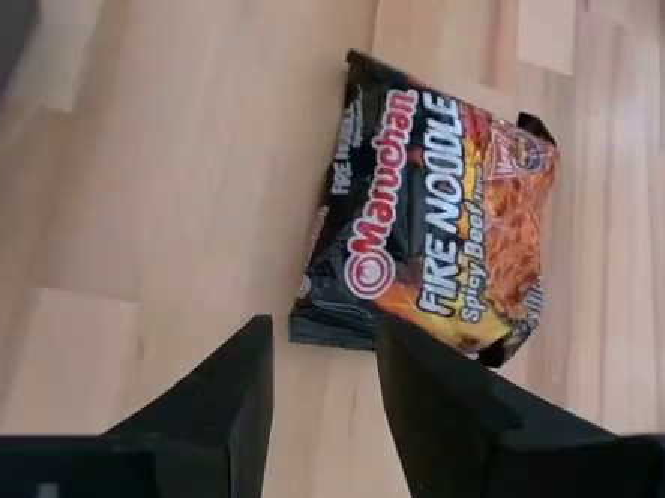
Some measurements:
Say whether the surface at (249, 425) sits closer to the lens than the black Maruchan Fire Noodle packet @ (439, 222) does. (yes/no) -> Yes.
